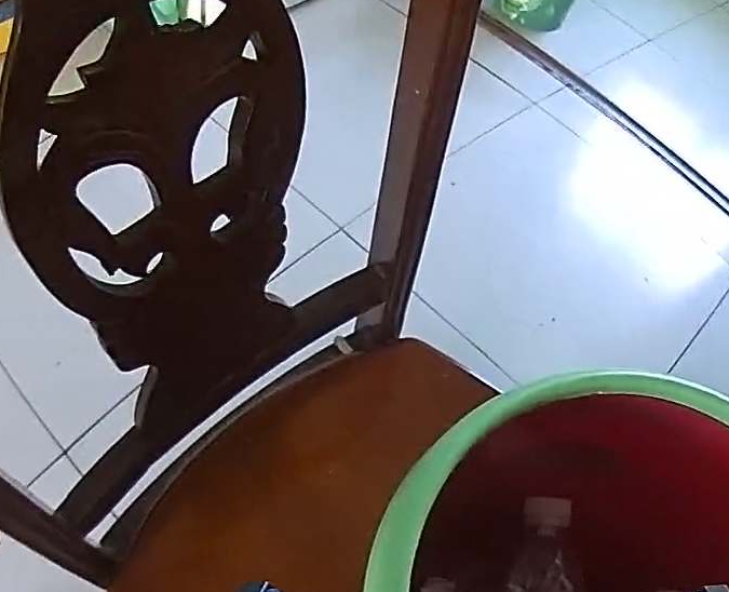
sensor-to-spot at pixel <530, 162> distance: 51.3in.
the spot at pixel <476, 254> camera distance: 45.4in.
camera proximity the spot at pixel <693, 247> vs the spot at pixel <581, 4>: The spot at pixel <693, 247>.
